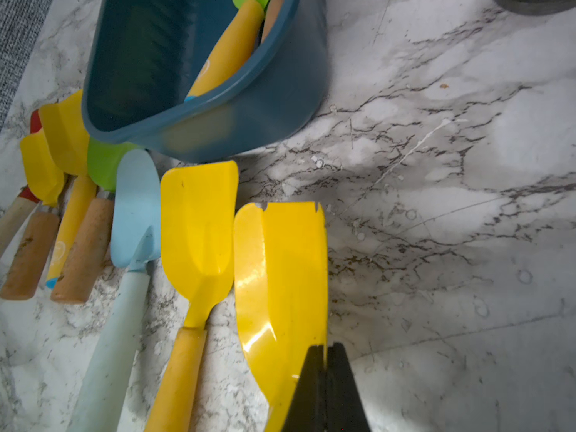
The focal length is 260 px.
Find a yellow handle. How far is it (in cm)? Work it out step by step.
Location: (166, 429)
Endpoints: (159, 387), (194, 397)
Apparent size = √((194 - 159)² + (397 - 387)²) = 36 px
True size ≈ 2.0 cm
Depth = focal length × true size / apparent size = 260 × 2.0 / 36 = 14.4 cm
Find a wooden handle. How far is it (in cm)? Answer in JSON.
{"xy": [81, 268], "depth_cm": 20.3}
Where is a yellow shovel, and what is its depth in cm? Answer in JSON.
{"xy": [197, 190], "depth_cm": 18.1}
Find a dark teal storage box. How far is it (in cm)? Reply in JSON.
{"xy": [158, 29], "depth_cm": 23.0}
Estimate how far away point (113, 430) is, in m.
0.161
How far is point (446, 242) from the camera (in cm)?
12.8
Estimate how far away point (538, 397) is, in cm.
10.3
